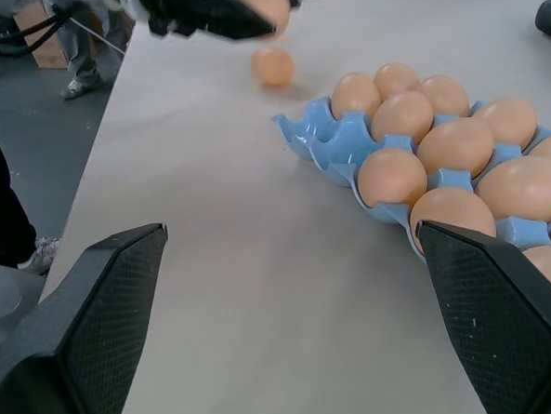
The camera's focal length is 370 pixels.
1. Report the depth value at the spot at [410, 202].
It's 22.2 cm away.
2. Is the spot at [544, 137] farther from the camera than the spot at [9, 300]?
no
3. camera to the spot at [283, 256] longer than camera to the spot at [101, 270]?
yes
4. How far off is the spot at [492, 225] from whoever took this picture?
Depth: 19.2 cm.
5. how far is the spot at [373, 124] from the spot at [492, 225] in real life
They're about 12.9 cm apart.
6. So how far away from us is the spot at [373, 124] in this picture?
Estimated at 28.9 cm.
